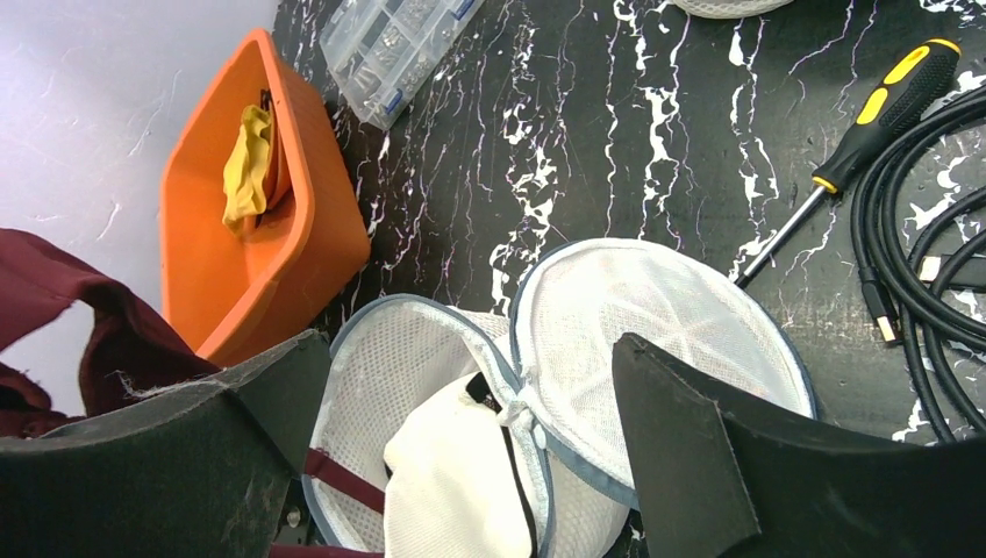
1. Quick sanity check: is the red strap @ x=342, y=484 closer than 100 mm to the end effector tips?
No
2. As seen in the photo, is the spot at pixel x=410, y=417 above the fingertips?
No.
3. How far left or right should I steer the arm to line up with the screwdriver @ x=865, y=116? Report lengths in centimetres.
20.6 cm to the right or so.
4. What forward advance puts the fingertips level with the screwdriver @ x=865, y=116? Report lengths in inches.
6.0 in in the pointing direction.
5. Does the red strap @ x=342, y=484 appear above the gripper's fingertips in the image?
No.
